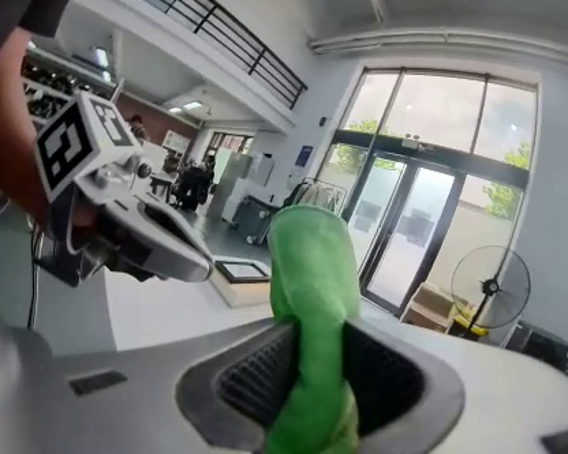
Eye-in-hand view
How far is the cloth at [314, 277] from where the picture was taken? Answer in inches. 4.4 inches.
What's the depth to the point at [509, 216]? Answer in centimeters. 180.2 centimeters.
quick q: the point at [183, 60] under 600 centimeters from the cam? Yes.
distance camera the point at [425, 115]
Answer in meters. 2.759 meters.
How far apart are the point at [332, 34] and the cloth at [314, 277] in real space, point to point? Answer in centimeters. 623.1 centimeters.
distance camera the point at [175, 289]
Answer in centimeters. 50.8 centimeters.
